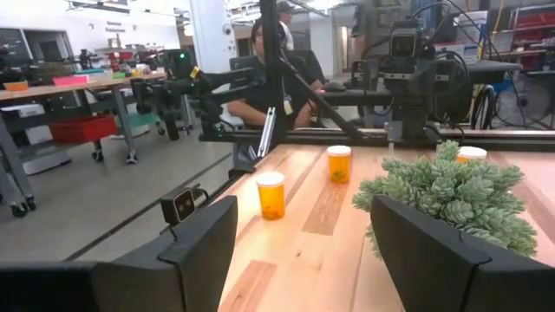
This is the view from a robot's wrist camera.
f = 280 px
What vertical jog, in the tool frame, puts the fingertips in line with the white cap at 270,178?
down 13.0 cm
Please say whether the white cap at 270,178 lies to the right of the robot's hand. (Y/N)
N
